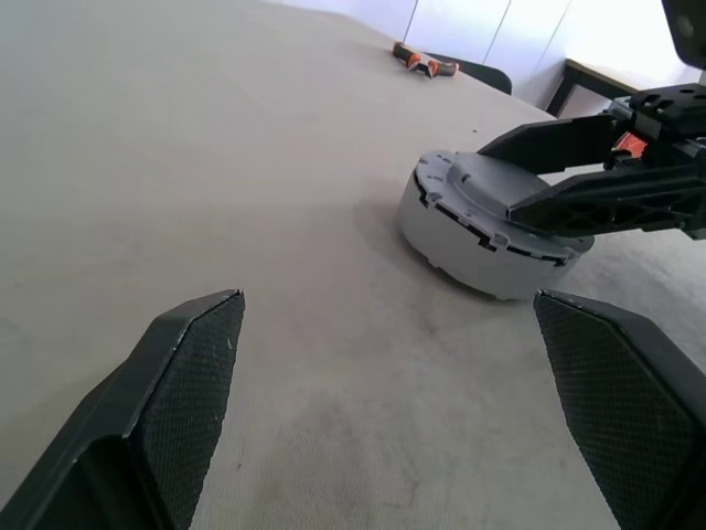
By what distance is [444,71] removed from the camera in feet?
1.984

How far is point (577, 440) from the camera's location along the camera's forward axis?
0.278 ft

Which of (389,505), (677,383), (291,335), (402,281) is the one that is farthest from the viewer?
(402,281)

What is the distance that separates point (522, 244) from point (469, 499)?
0.346 ft

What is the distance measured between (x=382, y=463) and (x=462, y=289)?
0.114 m

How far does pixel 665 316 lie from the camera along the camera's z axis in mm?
263

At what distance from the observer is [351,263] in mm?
212

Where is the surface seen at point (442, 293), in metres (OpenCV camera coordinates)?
(0.044, 0.012, 0.216)

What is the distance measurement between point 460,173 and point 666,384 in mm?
167

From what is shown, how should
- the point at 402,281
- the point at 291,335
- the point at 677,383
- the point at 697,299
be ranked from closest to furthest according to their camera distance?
the point at 677,383 → the point at 291,335 → the point at 402,281 → the point at 697,299

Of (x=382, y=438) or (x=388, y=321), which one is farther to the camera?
(x=388, y=321)

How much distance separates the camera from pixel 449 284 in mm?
225

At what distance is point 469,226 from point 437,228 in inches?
0.65

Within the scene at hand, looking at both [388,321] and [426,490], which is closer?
[426,490]

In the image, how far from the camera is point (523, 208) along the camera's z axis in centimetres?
18.9

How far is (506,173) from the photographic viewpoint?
0.228m

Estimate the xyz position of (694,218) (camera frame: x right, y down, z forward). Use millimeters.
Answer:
(146, -22, 183)

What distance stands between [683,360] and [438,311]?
0.454 ft

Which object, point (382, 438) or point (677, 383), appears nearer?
point (677, 383)

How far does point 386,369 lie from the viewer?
165mm

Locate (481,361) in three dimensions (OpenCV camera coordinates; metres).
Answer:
(0.054, 0.040, 0.184)

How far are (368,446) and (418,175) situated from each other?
134 millimetres

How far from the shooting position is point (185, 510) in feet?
0.223
